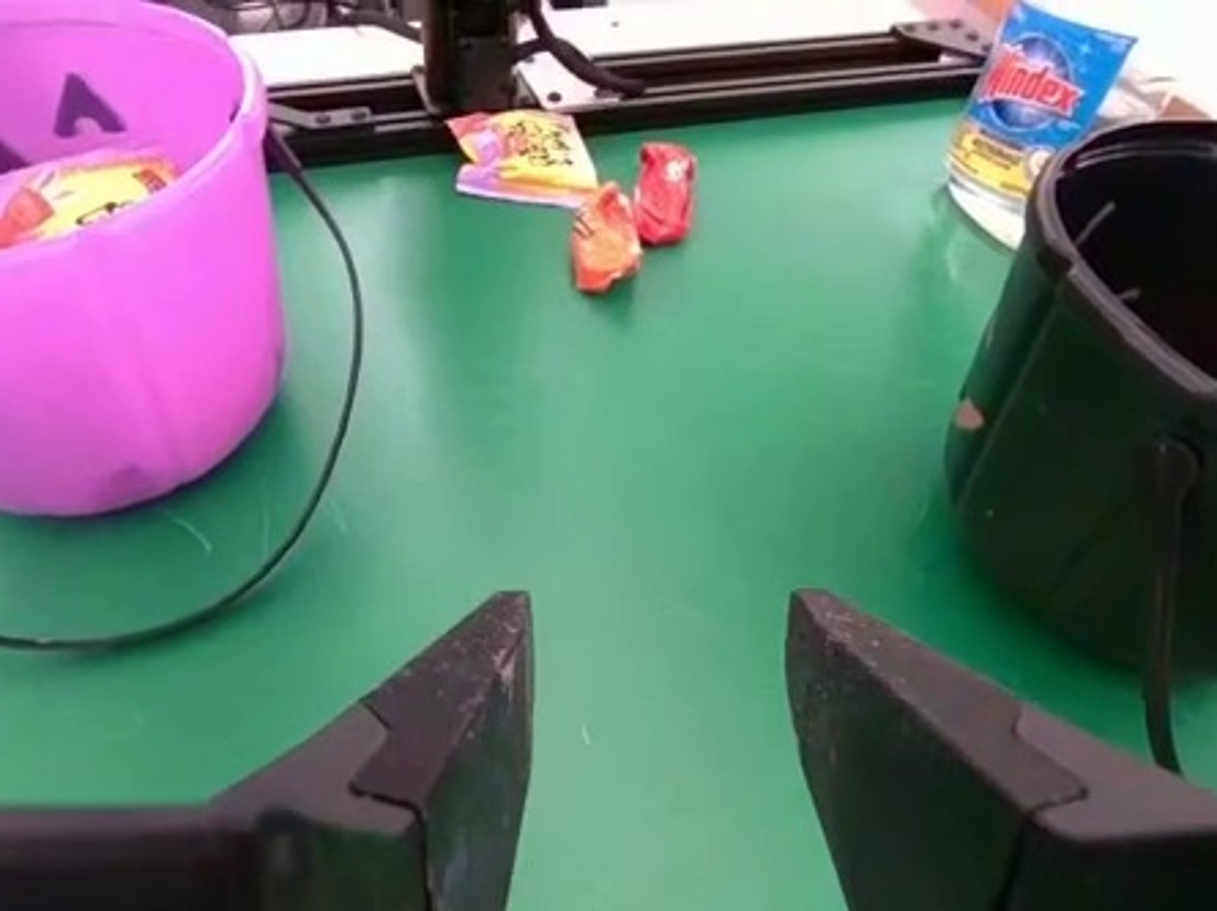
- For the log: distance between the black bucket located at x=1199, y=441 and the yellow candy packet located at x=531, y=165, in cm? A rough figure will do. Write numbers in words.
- Thirty-seven centimetres
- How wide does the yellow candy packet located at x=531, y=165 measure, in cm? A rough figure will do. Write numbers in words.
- Seven centimetres
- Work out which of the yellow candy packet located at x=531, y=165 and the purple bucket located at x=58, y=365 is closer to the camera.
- The purple bucket
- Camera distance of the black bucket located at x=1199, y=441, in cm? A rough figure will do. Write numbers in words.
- Twenty-three centimetres
